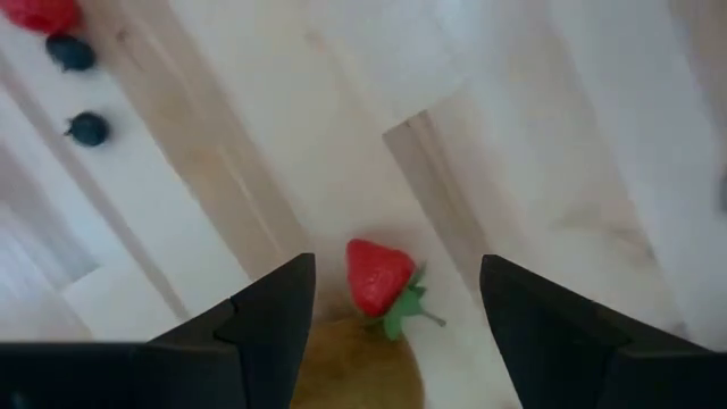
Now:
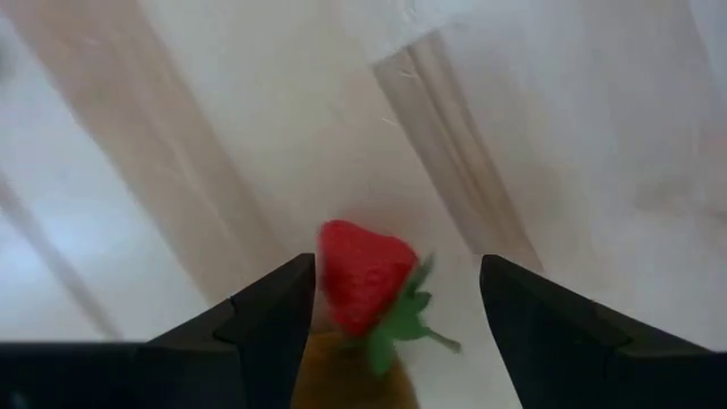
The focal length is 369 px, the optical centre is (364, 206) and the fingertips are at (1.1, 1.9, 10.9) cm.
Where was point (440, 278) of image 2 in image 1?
[431, 276]
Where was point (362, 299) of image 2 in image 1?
[382, 289]
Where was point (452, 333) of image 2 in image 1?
[442, 314]
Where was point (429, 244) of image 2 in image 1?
[423, 253]
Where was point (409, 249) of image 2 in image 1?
[410, 258]
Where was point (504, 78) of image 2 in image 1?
[472, 141]
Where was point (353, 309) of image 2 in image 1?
[372, 298]
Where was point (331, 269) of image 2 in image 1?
[358, 271]
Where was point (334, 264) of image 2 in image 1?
[360, 267]
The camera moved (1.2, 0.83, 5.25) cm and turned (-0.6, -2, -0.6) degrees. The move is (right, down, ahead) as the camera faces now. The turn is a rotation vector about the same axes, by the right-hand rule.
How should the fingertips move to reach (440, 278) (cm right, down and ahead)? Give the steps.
Match in image 1: (431, 276)
Lens distortion: small
Without the rotation = (431, 276) rotated by (0.6, 2, 0.6) degrees = (444, 273)
Shift in y = 273 - 278 = -5 px, too small to triangulate
Depth ≈ 12.7 cm
Right of the camera = (x - centre x) × depth / focal length = (440 - 364) × 12.7 / 369 = 2.6 cm
Down from the camera = (y - centre y) × depth / focal length = (278 - 206) × 12.7 / 369 = 2.5 cm
From the fingertips = (right, down, depth) - fingertips = (2.6, 2.5, 12.7) - (1.1, 1.9, 10.9) = (1.5, 0.6, 1.8) cm
Would the fingertips close on that exact spot? maybe
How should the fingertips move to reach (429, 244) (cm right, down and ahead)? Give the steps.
Match in image 1: (423, 253)
Lens distortion: small
Without the rotation = (423, 253) rotated by (0.6, 2, 0.6) degrees = (436, 250)
Shift in x = 436 - 429 = 7 px, too small to triangulate
Depth ≈ 12.4 cm
Right of the camera = (x - centre x) × depth / focal length = (429 - 364) × 12.4 / 369 = 2.2 cm
Down from the camera = (y - centre y) × depth / focal length = (244 - 206) × 12.4 / 369 = 1.3 cm
From the fingertips = (right, down, depth) - fingertips = (2.2, 1.3, 12.4) - (1.1, 1.9, 10.9) = (1.1, -0.6, 1.5) cm
Would the fingertips close on that exact spot? no
